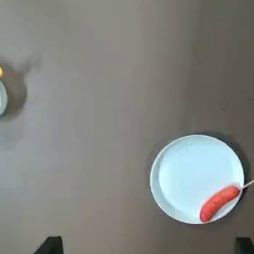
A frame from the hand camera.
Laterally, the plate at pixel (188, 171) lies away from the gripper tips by 0.050 m right.
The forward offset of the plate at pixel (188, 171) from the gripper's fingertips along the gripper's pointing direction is 0.419 m.
